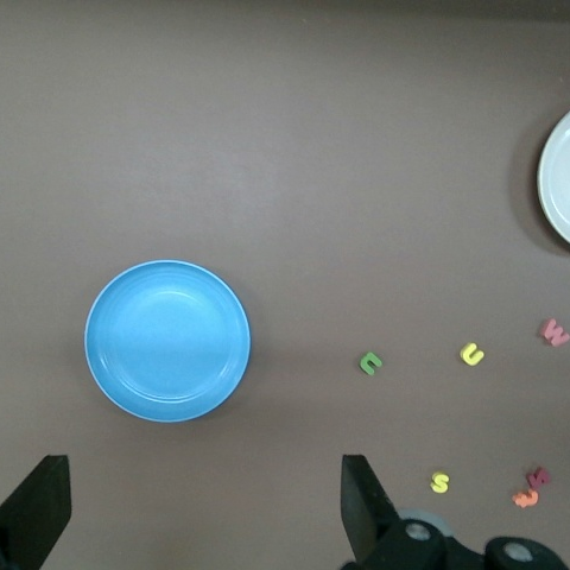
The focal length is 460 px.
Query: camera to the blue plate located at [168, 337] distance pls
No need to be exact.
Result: 57 cm.
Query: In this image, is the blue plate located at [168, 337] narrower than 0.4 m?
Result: Yes.
